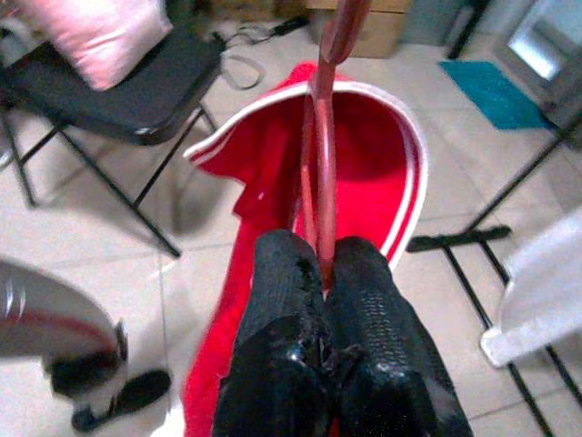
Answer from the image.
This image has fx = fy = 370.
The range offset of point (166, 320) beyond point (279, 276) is 30.9 in.
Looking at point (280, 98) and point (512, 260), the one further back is point (512, 260).
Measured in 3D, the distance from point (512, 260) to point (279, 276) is 47.5 in.
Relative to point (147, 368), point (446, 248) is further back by 11.4 in.
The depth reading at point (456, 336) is 36.6 in.
